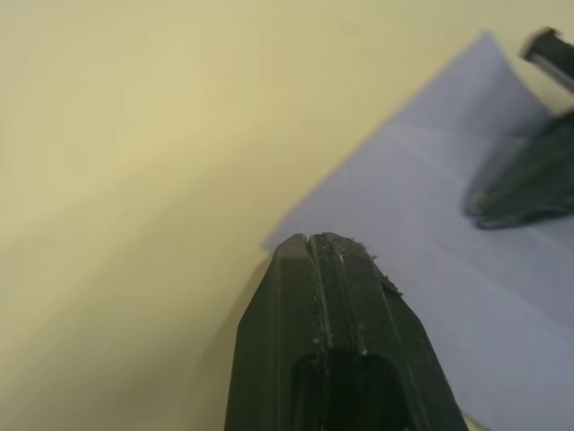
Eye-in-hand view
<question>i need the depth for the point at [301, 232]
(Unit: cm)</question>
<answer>approximately 10.1 cm</answer>
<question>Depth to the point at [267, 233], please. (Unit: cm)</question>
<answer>approximately 10.1 cm</answer>
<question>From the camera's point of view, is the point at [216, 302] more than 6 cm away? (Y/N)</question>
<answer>Y</answer>
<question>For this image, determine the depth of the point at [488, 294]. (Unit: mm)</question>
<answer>approximately 109 mm</answer>
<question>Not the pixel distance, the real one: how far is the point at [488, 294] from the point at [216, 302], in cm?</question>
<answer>approximately 8.3 cm</answer>
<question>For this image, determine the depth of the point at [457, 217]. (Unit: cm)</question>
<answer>approximately 11.7 cm</answer>
